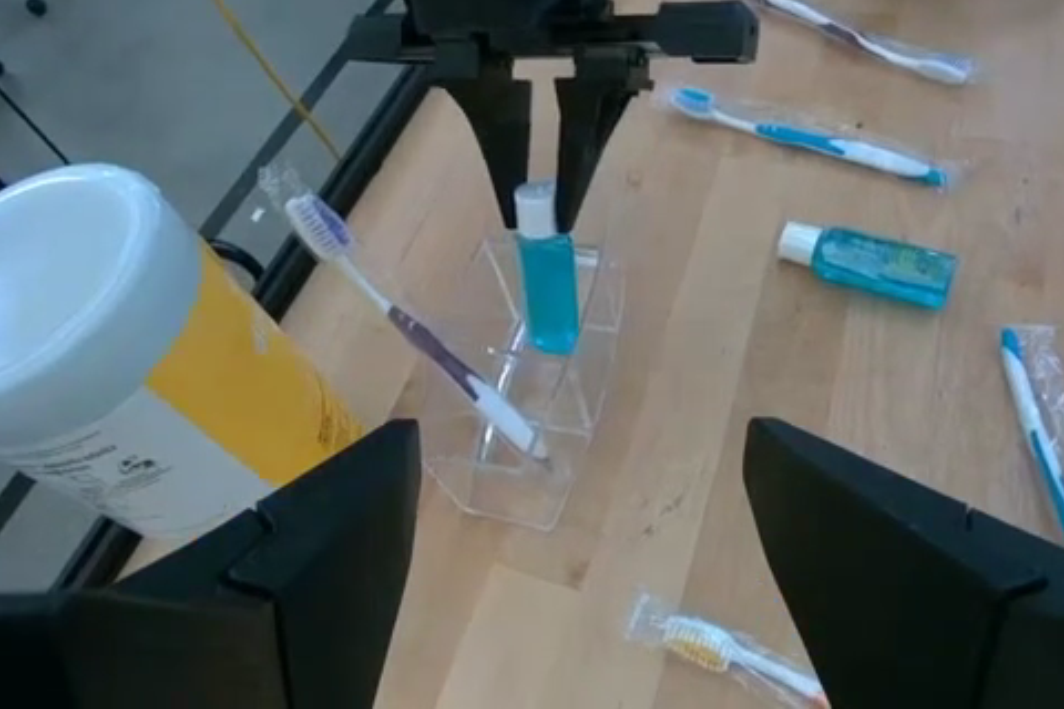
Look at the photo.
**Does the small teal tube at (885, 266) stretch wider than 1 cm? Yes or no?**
Yes

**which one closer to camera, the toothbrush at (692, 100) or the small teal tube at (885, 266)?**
small teal tube

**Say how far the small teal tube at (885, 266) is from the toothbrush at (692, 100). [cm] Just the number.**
18.5

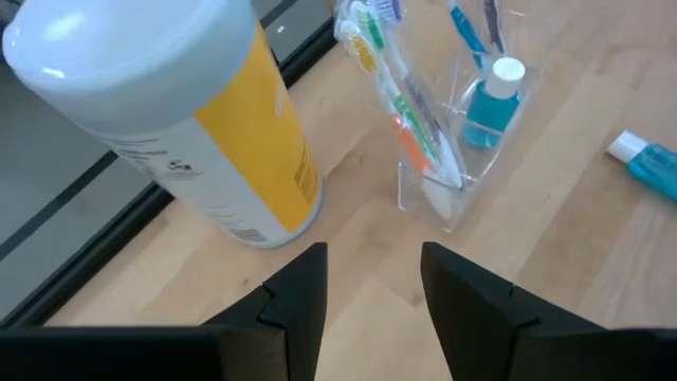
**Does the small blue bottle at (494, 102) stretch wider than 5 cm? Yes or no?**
No

